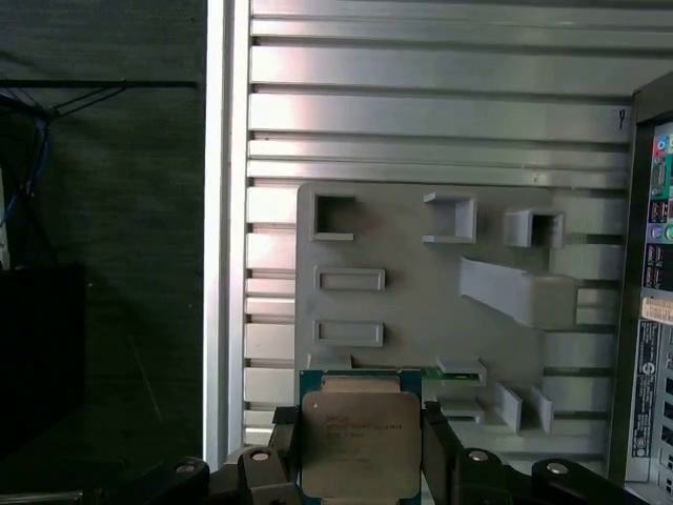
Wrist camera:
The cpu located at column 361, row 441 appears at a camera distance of 15 cm.
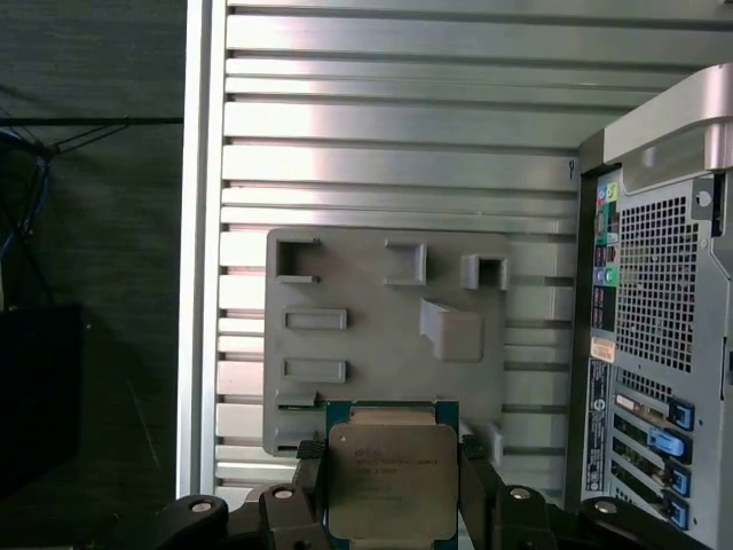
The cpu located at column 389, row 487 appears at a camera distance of 15 cm.
